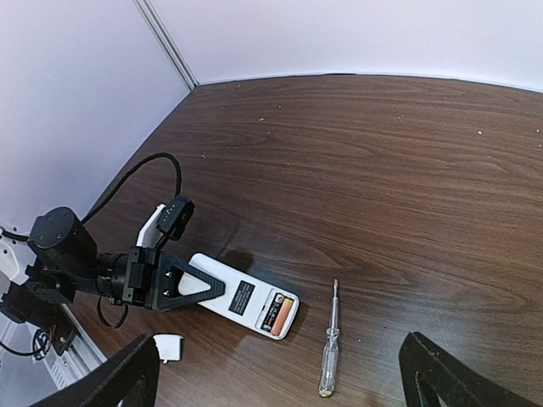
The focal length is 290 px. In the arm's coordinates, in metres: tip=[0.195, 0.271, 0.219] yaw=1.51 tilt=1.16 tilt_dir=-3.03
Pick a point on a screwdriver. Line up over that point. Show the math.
Screwdriver: at (327, 385)
Going straight down, the gripper lands at: (356, 384)
Error right in the picture ≈ -0.028 m
Error up in the picture ≈ 0.002 m
Picture right, in the arm's axes = (cos(yaw), sin(yaw)) = (cos(1.51), sin(1.51)) = (0.061, 0.998)
Picture up, in the arm's axes = (-sin(yaw), cos(yaw)) = (-0.998, 0.061)
Move = error right * picture right + error up * picture up = -0.028 * (0.061, 0.998) + 0.002 * (-0.998, 0.061) = (-0.004, -0.028) m
Goal = tip + move = (0.195, 0.271) + (-0.004, -0.028) = (0.191, 0.243) m
Length of the move = sqrt((-0.004)^2 + (-0.028)^2) = 0.028 m
Already lined up (within 0.02 m)? 0.028 >= 0.02, so no
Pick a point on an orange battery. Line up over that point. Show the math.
Orange battery: at (287, 304)
Going straight down, the gripper lands at: (356, 384)
Error right in the picture ≈ -0.063 m
Error up in the picture ≈ 0.093 m
Picture right, in the arm's axes = (cos(yaw), sin(yaw)) = (cos(1.51), sin(1.51)) = (0.061, 0.998)
Picture up, in the arm's axes = (-sin(yaw), cos(yaw)) = (-0.998, 0.061)
Move = error right * picture right + error up * picture up = -0.063 * (0.061, 0.998) + 0.093 * (-0.998, 0.061) = (-0.097, -0.057) m
Goal = tip + move = (0.195, 0.271) + (-0.097, -0.057) = (0.098, 0.214) m
Length of the move = sqrt((-0.097)^2 + (-0.057)^2) = 0.113 m
Already lined up (within 0.02 m)? 0.113 >= 0.02, so no
